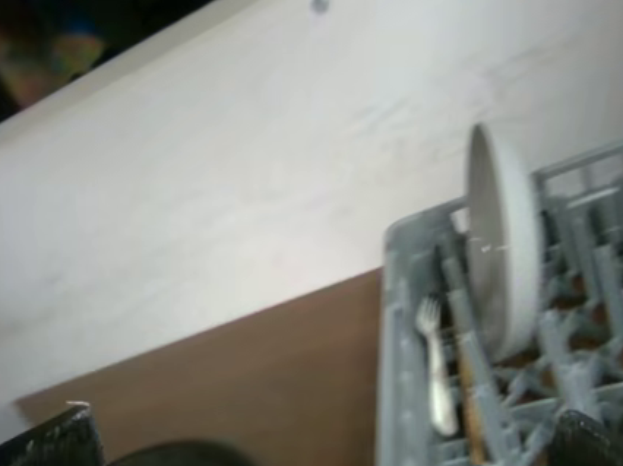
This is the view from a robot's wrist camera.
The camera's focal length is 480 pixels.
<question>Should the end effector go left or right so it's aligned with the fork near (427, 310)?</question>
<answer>Confirmed: right.</answer>
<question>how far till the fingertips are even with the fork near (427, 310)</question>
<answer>34.7 centimetres along the approach axis.</answer>
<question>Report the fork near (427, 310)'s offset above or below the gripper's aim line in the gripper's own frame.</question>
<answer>You'd move 17.8 centimetres down.</answer>
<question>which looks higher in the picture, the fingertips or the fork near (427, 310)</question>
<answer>In the picture, the fork near (427, 310) appears higher than the fingertips.</answer>
